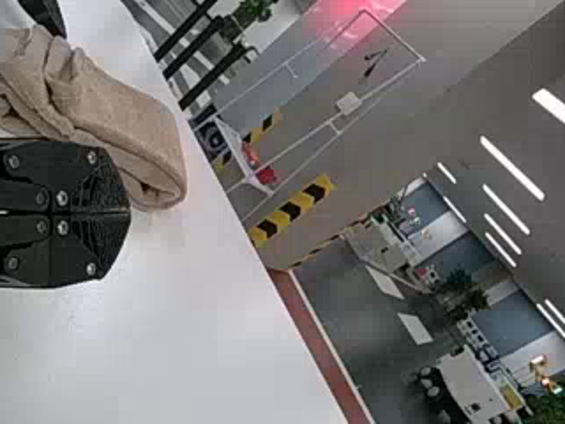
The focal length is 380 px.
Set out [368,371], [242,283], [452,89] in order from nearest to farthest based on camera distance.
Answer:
1. [242,283]
2. [452,89]
3. [368,371]

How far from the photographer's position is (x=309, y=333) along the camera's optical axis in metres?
2.805

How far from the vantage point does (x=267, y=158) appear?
100.81 inches

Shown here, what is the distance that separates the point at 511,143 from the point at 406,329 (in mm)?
3093

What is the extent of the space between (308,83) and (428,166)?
104.7 cm

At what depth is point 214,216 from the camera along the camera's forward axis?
0.557m

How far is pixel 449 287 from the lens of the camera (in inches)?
524.50

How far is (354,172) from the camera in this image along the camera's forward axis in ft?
7.704

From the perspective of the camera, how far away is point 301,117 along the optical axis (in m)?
2.517

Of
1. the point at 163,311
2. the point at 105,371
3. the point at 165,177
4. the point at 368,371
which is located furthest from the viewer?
the point at 368,371

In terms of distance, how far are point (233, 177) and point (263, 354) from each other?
7.421 ft

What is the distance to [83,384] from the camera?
23.8cm

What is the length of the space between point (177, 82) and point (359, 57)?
240.7cm

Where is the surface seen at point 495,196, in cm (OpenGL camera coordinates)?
(405.8, 28.9, -757.0)

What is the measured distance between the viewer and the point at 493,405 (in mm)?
4125

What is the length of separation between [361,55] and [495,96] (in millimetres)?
853

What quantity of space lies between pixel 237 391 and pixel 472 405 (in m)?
4.779

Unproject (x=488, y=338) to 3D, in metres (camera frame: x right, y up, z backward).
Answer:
(6.561, -4.045, -12.648)

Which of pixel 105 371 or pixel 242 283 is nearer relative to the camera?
pixel 105 371

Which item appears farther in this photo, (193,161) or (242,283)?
(193,161)

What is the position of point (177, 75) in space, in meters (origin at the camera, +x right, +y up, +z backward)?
(-1.206, 1.568, -4.303)

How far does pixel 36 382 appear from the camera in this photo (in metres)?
0.216

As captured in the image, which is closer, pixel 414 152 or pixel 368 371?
pixel 414 152
